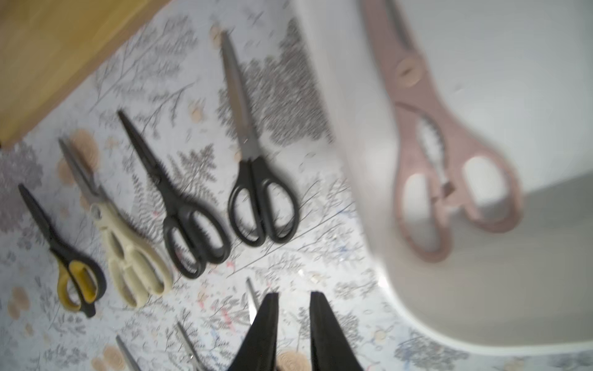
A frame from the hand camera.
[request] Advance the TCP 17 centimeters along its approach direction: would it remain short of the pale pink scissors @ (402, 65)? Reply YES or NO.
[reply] NO
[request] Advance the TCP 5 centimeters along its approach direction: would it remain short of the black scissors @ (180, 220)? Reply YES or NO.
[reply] YES
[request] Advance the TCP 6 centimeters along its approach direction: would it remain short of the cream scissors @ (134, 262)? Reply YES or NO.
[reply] YES
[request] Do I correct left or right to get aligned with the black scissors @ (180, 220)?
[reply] Should be left.
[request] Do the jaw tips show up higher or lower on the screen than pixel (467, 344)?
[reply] The jaw tips are higher in the 2D image.
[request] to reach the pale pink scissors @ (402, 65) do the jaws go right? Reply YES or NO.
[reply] YES
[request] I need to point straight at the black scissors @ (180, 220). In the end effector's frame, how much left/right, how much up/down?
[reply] The sideways and vertical offset from the gripper's axis to the black scissors @ (180, 220) is 11.5 centimeters to the left and 3.5 centimeters down.
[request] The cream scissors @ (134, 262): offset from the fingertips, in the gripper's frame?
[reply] The TCP reaches the cream scissors @ (134, 262) after a tool-frame translation of 17.8 centimeters to the left, 8.6 centimeters down and 10.7 centimeters forward.
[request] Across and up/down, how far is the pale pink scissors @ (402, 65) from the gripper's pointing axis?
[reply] Aligning the claw with the pale pink scissors @ (402, 65) in the gripper's own frame takes 7.0 centimeters to the right and 9.3 centimeters up.
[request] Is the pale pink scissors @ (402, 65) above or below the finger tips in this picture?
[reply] The pale pink scissors @ (402, 65) appears above the finger tips in the picture.
